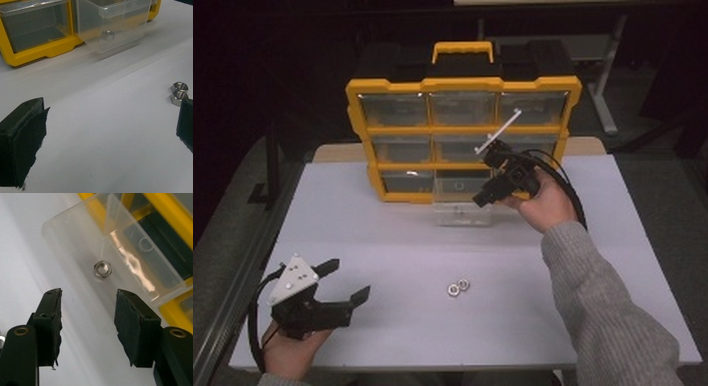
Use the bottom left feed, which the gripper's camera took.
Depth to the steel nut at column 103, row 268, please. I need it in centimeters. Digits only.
25.9

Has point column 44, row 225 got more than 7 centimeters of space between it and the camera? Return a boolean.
true

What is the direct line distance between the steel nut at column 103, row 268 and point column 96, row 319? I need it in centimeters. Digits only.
7.4

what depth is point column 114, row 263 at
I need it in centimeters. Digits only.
26.3

